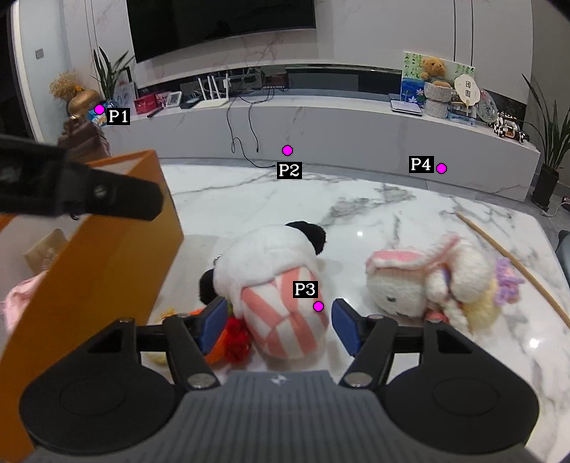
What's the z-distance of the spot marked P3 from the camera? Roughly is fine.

16 centimeters

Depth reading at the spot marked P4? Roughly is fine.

107 centimeters

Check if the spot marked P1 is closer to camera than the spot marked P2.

No

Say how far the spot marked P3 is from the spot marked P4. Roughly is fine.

123 centimeters

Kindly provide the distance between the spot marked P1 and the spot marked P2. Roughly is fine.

161 centimeters

